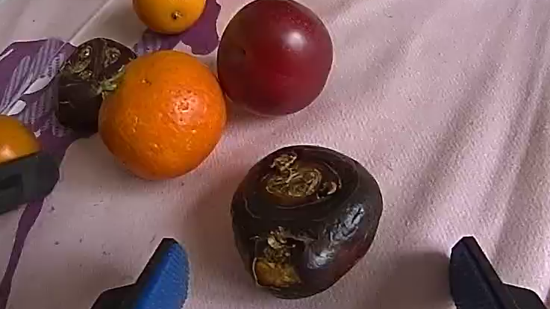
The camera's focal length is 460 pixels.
Q1. Taking image rows numbered from the bottom, is the row of the large orange at [160, 122] minus the row of the dark fruit at [306, 213] negative or positive?
A1. positive

Q2. If you sort the large orange at [160, 122] and the dark fruit at [306, 213] by x ascending, which is at index 0, the dark fruit at [306, 213] or the large orange at [160, 122]?
A2. the large orange

Q3. Always grabbing the leftmost remaining item in view, which of the dark fruit at [306, 213] or the large orange at [160, 122] gets picked second?
A3. the dark fruit

Q4. Rejecting the object shown lower in the frame, which of the dark fruit at [306, 213] or the large orange at [160, 122] would be chosen?
A4. the large orange

